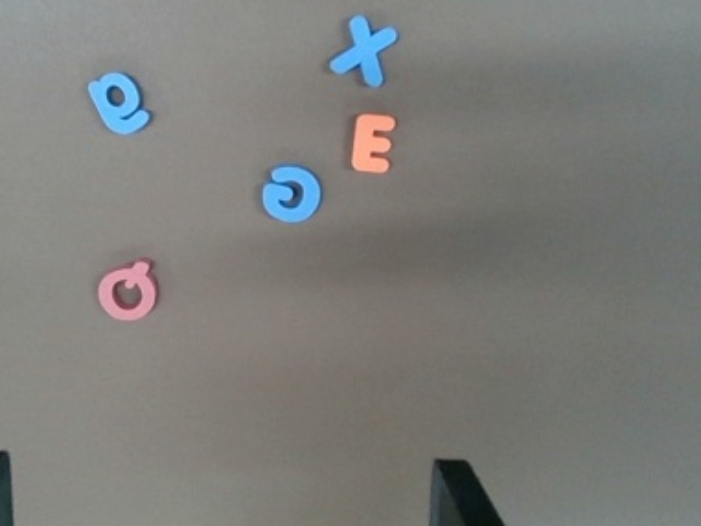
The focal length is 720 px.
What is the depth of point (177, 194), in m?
0.406
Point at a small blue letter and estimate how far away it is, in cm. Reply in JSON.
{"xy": [124, 118], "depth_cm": 38.8}
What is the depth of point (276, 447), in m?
0.453
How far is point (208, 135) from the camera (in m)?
0.398
